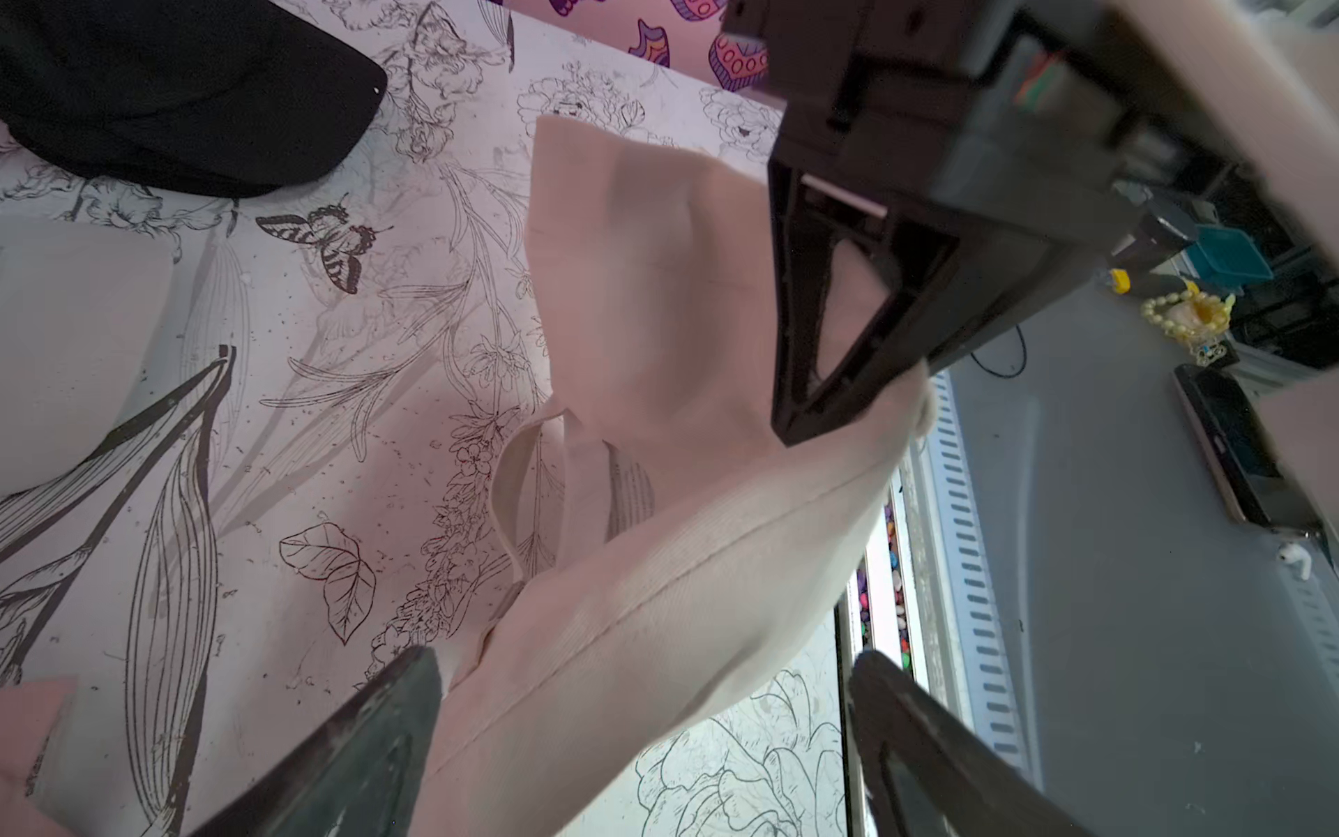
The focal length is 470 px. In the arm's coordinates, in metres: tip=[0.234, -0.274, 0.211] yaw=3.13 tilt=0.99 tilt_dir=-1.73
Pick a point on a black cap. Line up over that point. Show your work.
Black cap: pixel (211, 97)
Where the gripper would land: (568, 680)
Offset right in the picture: about -0.271 m
Offset up in the picture: about 0.326 m
Picture right, in the arm's axes = (cos(yaw), sin(yaw)) = (cos(3.13), sin(3.13)) = (-1.000, 0.012)
Picture up, in the arm's axes = (-sin(yaw), cos(yaw)) = (-0.012, -1.000)
Move = offset right * picture right + offset up * picture up = -0.271 * (-1.000, 0.012) + 0.326 * (-0.012, -1.000) = (0.267, -0.329) m
Goal = tip + move = (0.234, -0.274) + (0.267, -0.329) = (0.501, -0.603) m
Distance to move = sqrt(0.267^2 + (-0.329)^2) = 0.424 m
Already lined up (within 0.02 m)? 0.424 >= 0.02, so no
